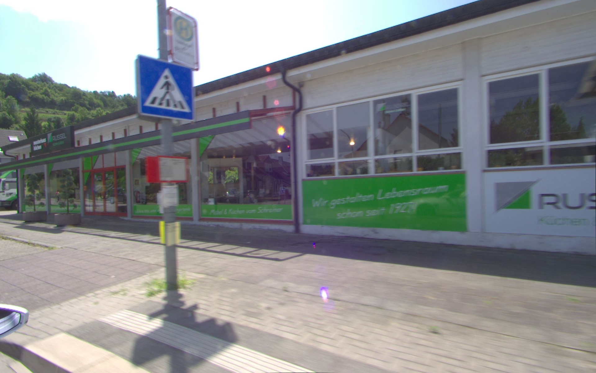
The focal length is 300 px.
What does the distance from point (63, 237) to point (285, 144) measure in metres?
7.11

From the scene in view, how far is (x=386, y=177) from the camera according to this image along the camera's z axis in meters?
7.51

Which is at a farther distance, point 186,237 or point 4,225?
point 4,225

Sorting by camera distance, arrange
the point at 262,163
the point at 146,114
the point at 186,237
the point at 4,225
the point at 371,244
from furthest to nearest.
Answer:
the point at 262,163, the point at 4,225, the point at 186,237, the point at 371,244, the point at 146,114

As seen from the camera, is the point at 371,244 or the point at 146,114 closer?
the point at 146,114

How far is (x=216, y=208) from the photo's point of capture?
1082 cm

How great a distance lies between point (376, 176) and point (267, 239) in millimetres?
3219

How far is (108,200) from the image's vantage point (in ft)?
59.2

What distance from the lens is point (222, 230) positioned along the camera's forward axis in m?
9.87

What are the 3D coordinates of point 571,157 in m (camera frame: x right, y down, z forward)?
(8.22, -1.00, 9.16)

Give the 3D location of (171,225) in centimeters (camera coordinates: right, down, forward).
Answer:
(-481, 119, 1153)

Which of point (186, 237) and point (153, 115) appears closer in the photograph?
point (153, 115)

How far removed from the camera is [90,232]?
32.5ft

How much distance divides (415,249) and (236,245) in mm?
4036

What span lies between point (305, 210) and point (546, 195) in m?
5.43

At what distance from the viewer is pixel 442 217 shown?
22.5 feet

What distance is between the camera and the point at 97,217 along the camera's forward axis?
13746 mm

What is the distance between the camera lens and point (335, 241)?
25.4 feet

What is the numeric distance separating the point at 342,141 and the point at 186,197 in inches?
284

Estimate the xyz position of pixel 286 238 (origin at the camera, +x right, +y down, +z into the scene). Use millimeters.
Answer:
(-309, 1183, 8038)

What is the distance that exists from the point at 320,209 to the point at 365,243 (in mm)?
1868

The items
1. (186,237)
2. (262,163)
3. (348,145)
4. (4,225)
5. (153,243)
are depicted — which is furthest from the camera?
(262,163)

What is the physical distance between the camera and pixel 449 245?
6745 millimetres
